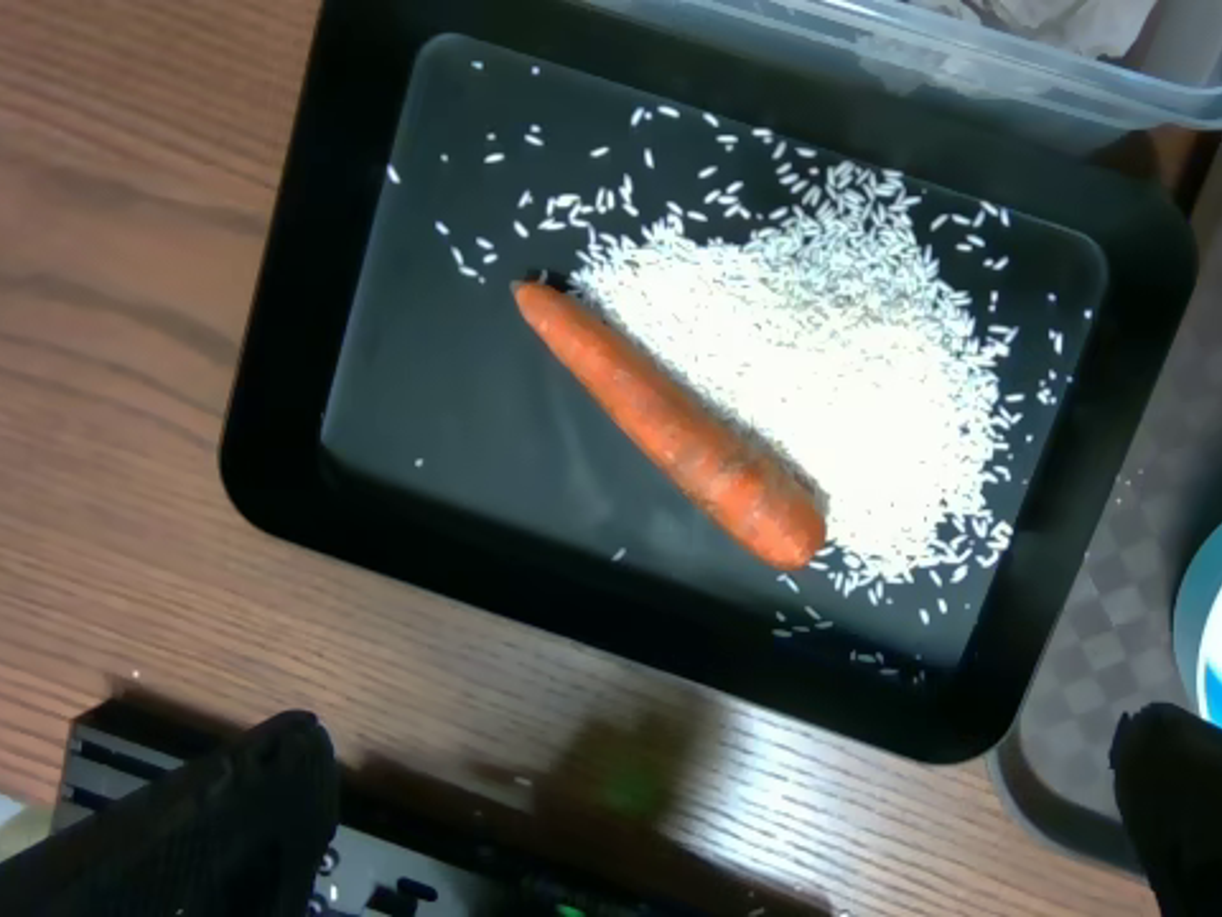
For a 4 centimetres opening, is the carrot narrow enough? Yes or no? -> Yes
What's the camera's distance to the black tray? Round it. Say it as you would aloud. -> Twenty-nine centimetres
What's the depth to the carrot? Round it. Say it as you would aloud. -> Twenty-seven centimetres
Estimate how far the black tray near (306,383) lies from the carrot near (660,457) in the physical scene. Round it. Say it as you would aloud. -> Thirteen centimetres
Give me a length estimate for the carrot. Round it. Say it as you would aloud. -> Thirteen centimetres
